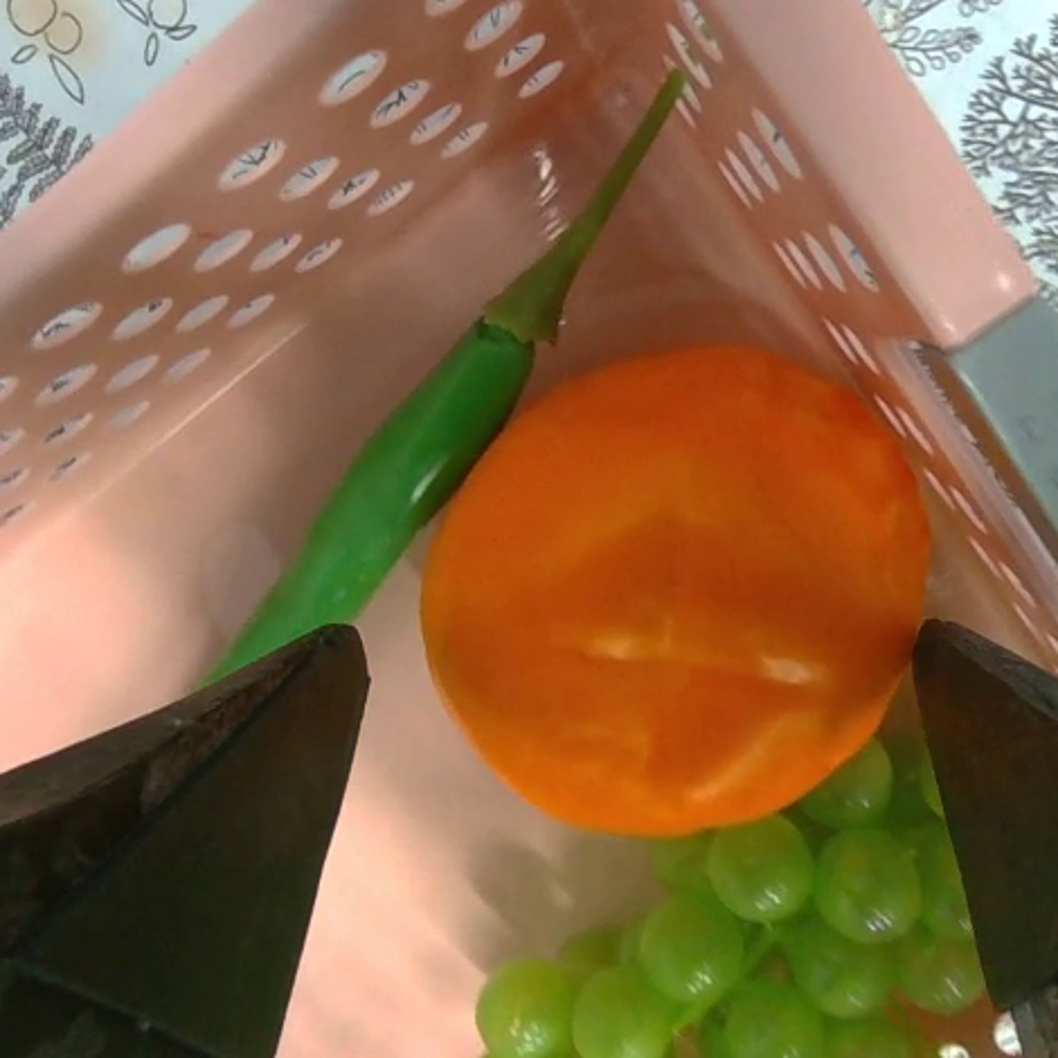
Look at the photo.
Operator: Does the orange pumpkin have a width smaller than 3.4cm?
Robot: no
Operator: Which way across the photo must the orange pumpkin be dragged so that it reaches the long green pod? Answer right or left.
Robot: left
